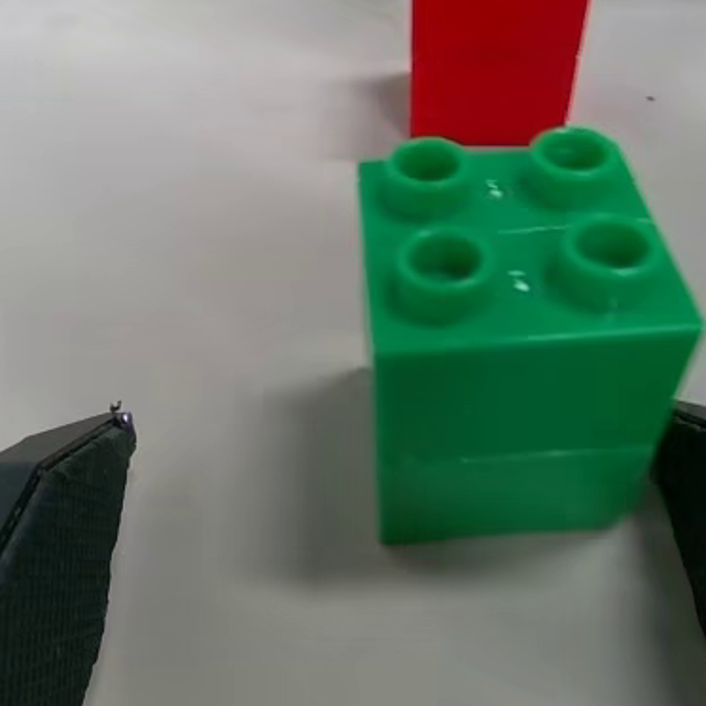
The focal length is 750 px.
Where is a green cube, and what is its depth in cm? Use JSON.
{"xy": [536, 326], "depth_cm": 7.4}
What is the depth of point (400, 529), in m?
0.095
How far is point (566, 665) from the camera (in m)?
0.088
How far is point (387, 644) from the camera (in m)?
0.090
